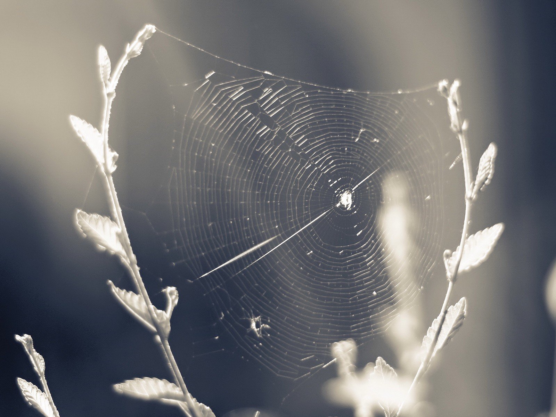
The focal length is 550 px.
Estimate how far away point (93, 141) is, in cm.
16.4
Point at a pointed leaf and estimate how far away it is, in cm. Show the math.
Location: (150, 389)
Opposite edges: (113, 386), (183, 393)
Size in pixels = √((183 − 113)² + (393 − 386)²) = 70 px
Physical size ≈ 2.1 cm
Depth = focal length × physical size / size in pixels = 550 × 2.1 / 70 = 16.5 cm
